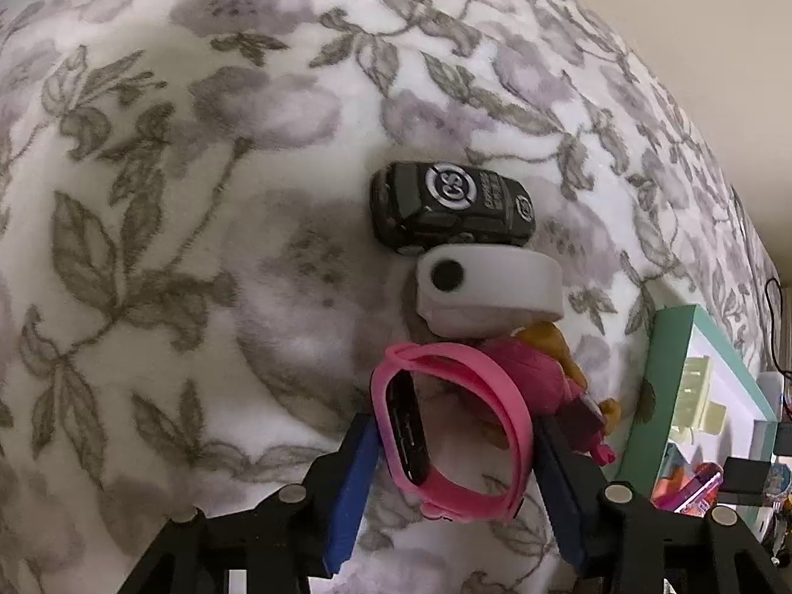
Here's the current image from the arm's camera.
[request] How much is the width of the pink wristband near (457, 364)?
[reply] 4.8 centimeters
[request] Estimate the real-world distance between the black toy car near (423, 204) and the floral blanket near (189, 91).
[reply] 11.4 centimeters
